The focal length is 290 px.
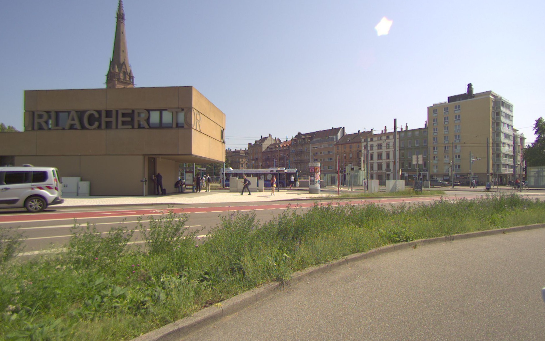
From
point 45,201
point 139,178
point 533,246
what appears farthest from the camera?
point 139,178

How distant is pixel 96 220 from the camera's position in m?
9.14

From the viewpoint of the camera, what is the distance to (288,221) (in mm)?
6016

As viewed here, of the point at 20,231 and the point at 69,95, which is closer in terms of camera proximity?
the point at 20,231

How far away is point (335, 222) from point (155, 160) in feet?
64.8

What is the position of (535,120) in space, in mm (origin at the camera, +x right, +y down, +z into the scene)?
(69458, -12624, 76110)

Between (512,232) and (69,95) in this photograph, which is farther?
(69,95)

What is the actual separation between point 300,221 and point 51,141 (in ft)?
75.7

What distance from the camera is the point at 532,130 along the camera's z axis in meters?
76.3

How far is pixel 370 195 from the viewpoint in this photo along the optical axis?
73.4 ft

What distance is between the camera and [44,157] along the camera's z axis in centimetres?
2133

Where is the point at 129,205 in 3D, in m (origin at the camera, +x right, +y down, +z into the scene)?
(-6.91, 1.62, 14.03)

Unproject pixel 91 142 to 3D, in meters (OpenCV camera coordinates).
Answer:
(-13.06, -1.95, 21.01)

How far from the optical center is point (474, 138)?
7758 cm

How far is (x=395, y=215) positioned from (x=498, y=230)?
3075mm

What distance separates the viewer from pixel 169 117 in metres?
20.9

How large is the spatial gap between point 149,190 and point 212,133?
699 centimetres

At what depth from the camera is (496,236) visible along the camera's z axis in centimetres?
724

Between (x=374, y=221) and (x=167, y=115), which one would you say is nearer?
(x=374, y=221)

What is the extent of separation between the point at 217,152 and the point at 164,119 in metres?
7.17

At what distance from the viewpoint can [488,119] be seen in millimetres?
76792

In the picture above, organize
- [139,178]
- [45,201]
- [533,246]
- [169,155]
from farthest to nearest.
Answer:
[169,155], [139,178], [45,201], [533,246]

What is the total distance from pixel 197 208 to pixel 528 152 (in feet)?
301
